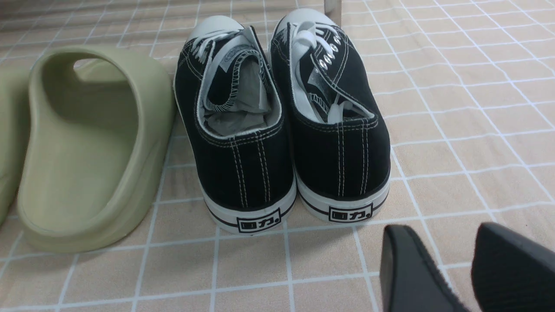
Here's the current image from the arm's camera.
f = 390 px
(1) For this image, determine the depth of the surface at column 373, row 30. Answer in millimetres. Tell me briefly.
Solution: Around 500 millimetres.
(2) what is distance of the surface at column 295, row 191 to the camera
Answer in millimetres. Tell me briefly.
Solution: Around 287 millimetres.
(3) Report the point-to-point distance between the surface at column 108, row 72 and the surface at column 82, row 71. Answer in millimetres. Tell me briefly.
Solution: roughly 25 millimetres
